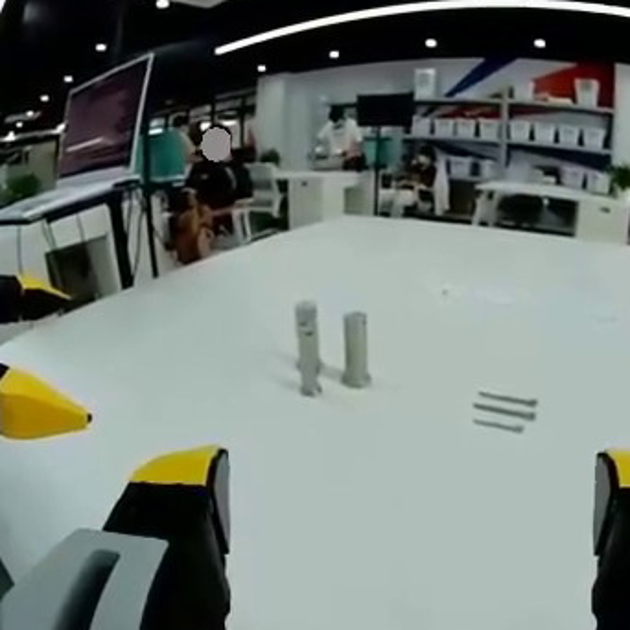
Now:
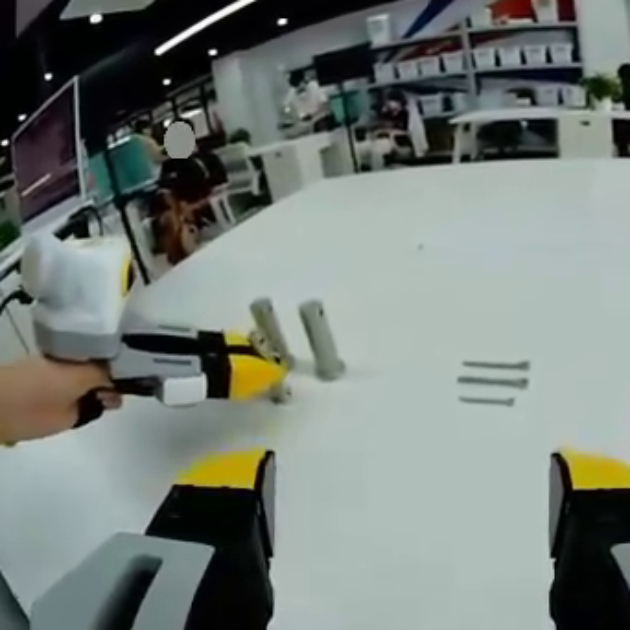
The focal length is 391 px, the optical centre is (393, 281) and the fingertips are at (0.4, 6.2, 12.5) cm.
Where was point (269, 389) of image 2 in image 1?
[301, 385]
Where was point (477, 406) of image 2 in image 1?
[488, 429]
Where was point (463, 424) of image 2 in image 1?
[475, 444]
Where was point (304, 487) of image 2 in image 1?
[323, 475]
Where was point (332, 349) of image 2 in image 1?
[364, 359]
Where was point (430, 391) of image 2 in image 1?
[446, 411]
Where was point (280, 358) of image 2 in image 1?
[317, 357]
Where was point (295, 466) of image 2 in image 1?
[316, 456]
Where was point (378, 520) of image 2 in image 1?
[394, 511]
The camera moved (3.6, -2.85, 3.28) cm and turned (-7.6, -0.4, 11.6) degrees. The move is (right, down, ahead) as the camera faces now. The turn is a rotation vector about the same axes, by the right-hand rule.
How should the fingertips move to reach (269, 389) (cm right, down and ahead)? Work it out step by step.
Match in image 1: (301, 385)
Lens distortion: too large to triangulate
Depth by eye ≈ 29.3 cm
Right of the camera ≈ -9.8 cm
Down from the camera ≈ 8.6 cm
From the fingertips = (right, down, depth) - fingertips = (-9.8, 8.6, 29.3) - (0.4, 6.2, 12.5) = (-10.2, 2.4, 16.8) cm
Between the fingers? no
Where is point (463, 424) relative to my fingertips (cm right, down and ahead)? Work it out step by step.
Match in image 1: (475, 444)
Lens distortion: noticeable, but triangulation still works here
Without the rotation = (475, 444) rotated by (7.6, 0.4, -11.6) degrees = (499, 368)
Disparity in y = 368 - 424 = -56 px
Pixels from centre = 368 - 281 = 87 px
Depth = (focal length * move down - pixels from centre * move ahead) / disparity = (391 * (-2.85) - 87 * 3.28) / (-56) = (-1114.35 - 285.36) / (-56) = -1399.71 / (-56) = 25.0 cm
Right of the camera ≈ 4.8 cm
Down from the camera ≈ 9.7 cm
From the fingertips = (right, down, depth) - fingertips = (4.8, 9.7, 25.0) - (0.4, 6.2, 12.5) = (4.4, 3.5, 12.5) cm
Between the fingers? no
